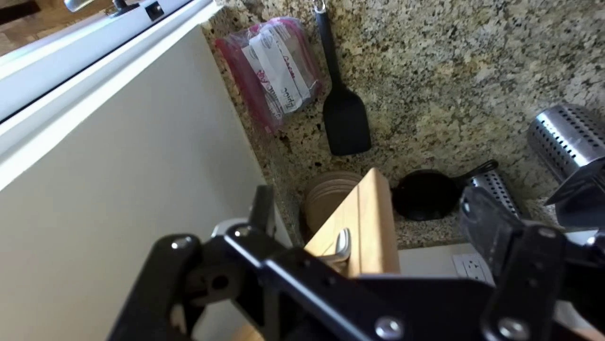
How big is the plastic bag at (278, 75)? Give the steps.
Physical size ≈ 17.4 cm
Edges: (253, 25), (296, 110)
Apparent size = √((296 - 253)² + (110 - 25)²) = 95 px
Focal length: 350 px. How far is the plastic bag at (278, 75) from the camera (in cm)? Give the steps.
Depth = focal length × physical size / apparent size = 350 × 17.4 / 95 = 64.1 cm
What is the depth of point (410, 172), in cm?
85.8
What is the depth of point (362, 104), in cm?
75.5
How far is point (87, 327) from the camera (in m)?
0.306
